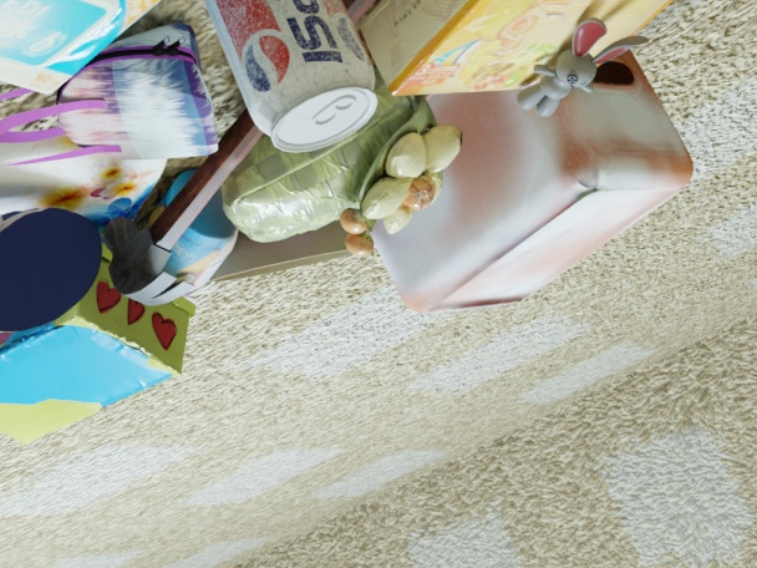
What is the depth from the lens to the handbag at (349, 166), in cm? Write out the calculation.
Edge pixels: (241, 233), (455, 128)
True span across the view ≈ 18.1 cm
Span in the image = √((455 − 241)² + (233 − 128)²) = 238 px
Focal length ≈ 1140 px
Depth = focal length × true span ÷ span in the image = 1140 × 18.1 ÷ 238 = 86.7 cm
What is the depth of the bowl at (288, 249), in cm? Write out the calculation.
Edge pixels: (214, 275), (349, 254)
True span across the view ≈ 12.6 cm
Span in the image = √((349 − 214)² + (275 − 254)²) = 137 px
Depth = focal length × true span ÷ span in the image = 1140 × 12.6 ÷ 137 = 104.8 cm
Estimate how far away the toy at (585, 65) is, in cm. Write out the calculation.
Edge pixels: (541, 116), (636, 35)
True span across the view ≈ 9.0 cm
Span in the image = √((636 − 541)² + (116 − 35)²) = 125 px
Depth = focal length × true span ÷ span in the image = 1140 × 9.0 ÷ 125 = 82.1 cm
